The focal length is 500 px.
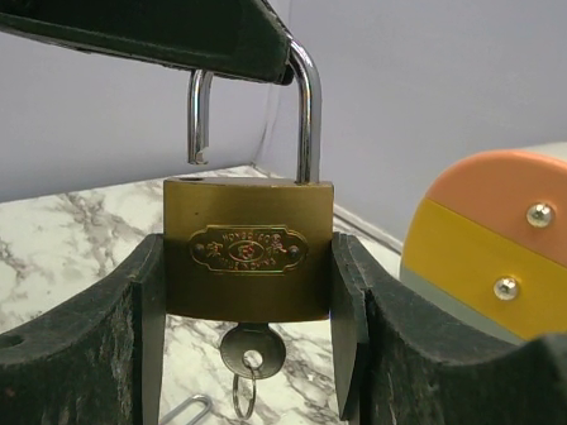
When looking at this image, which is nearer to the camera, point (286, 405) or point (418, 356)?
point (418, 356)

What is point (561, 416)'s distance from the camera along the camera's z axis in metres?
0.037

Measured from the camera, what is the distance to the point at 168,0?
4.97 inches

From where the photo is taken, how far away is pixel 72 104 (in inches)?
28.16

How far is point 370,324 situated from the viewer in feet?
0.290

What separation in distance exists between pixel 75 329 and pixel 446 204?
44.8 centimetres

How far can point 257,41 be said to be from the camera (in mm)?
126

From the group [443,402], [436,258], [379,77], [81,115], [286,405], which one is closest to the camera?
[443,402]

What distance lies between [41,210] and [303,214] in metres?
0.635

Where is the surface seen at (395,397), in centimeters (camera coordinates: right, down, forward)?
(1.5, 2.5, 7.0)

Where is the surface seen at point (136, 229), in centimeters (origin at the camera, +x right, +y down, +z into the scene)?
(-20.1, 2.3, 67.8)

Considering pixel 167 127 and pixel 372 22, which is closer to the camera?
pixel 372 22

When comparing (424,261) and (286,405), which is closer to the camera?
(286,405)

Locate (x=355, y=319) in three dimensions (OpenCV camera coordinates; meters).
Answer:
(0.014, 0.020, 0.097)

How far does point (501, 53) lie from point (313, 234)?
2.010 feet

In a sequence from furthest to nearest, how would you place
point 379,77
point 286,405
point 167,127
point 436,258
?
point 167,127 → point 379,77 → point 436,258 → point 286,405

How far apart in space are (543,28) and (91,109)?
62.9cm

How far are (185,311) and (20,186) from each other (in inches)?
26.93

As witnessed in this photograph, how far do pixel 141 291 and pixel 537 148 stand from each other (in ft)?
1.490

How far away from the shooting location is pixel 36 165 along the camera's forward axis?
0.719 metres

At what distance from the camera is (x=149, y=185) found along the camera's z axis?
809 millimetres

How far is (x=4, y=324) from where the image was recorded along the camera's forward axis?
0.477m

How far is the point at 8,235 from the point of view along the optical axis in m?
0.607
